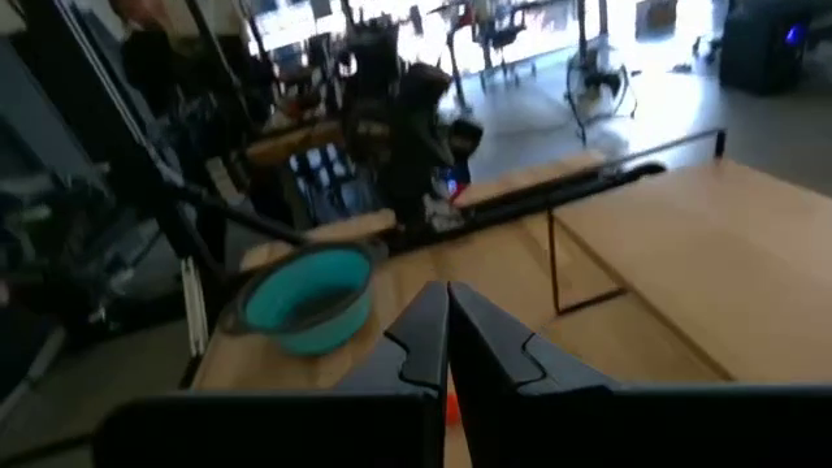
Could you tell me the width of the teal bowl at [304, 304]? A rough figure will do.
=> 18 centimetres
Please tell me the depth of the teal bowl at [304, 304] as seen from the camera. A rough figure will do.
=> 66 centimetres
